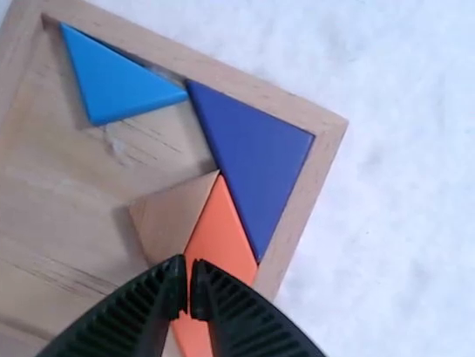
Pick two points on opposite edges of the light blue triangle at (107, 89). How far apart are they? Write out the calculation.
True size: about 2.5 cm
Opposite edges: (90, 121), (126, 57)
Apparent size = sqrt((126 - 90)^2 + (121 - 57)^2) = 73 px
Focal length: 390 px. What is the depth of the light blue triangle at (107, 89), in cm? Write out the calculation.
Distance = focal length * true size / apparent size = 390 * 2.5 / 73 = 13.4 cm
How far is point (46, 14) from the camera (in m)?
0.135
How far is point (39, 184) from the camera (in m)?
0.139
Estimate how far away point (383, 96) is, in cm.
14.8
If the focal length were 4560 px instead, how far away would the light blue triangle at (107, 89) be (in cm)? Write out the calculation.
Distance = focal length * true size / apparent size = 4560 * 2.5 / 73 = 156.2 cm
